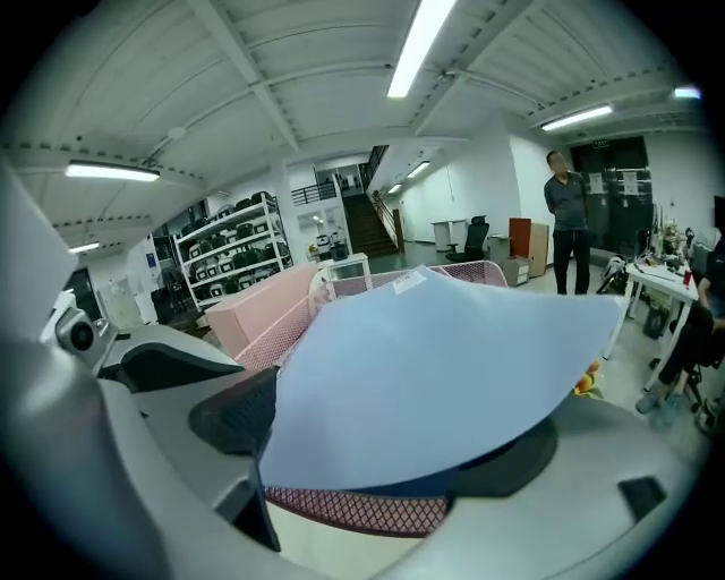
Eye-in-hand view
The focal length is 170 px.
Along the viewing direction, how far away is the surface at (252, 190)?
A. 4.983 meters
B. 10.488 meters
A
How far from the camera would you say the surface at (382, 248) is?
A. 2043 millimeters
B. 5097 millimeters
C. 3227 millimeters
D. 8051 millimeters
B
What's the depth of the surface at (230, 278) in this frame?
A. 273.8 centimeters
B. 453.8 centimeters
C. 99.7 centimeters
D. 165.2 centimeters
A
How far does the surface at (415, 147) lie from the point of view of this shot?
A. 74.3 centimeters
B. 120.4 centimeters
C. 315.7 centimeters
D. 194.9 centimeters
C
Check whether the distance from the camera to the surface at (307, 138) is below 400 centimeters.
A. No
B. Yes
B
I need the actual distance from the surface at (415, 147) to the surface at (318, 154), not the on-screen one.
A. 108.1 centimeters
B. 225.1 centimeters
B
